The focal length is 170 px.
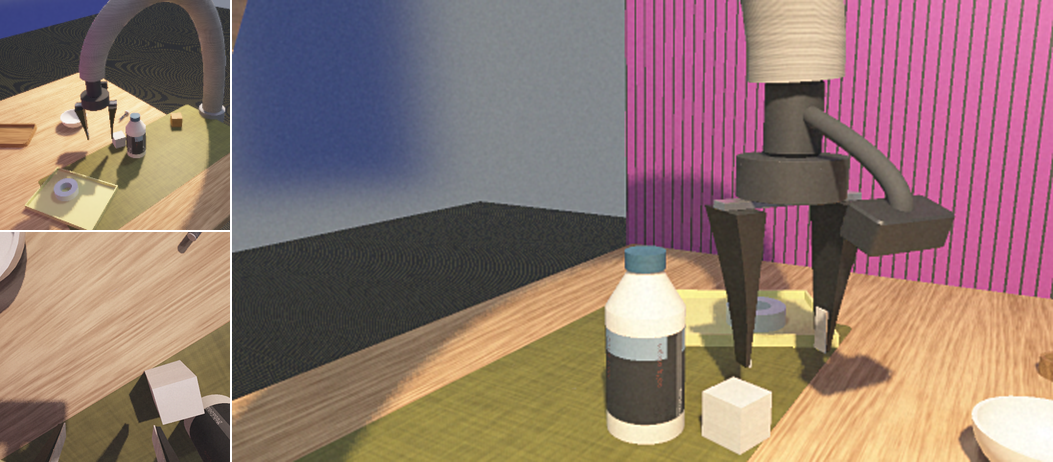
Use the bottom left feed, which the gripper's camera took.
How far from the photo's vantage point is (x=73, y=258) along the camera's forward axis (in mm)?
143

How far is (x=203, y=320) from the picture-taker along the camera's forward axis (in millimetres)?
158

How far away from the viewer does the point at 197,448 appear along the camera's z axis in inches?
6.27

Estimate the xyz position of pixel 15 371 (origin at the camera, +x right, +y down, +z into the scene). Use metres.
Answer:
(-0.099, 0.024, 0.171)

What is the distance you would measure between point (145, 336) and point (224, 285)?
0.079 m

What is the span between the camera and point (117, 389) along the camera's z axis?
177 millimetres

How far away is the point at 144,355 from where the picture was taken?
16.7 centimetres

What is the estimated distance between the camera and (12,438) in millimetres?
194

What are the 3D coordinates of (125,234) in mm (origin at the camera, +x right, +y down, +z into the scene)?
(9, -89, 138)

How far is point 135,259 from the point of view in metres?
0.143

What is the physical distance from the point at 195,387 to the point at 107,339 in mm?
85

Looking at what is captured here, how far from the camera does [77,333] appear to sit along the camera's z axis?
6.33 inches

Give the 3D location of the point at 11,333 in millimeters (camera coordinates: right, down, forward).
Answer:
(-95, -13, 160)

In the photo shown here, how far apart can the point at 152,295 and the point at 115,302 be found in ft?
0.109

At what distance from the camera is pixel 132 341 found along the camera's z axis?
16.3 cm

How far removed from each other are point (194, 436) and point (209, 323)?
0.106m

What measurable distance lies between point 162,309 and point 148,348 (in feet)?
0.123
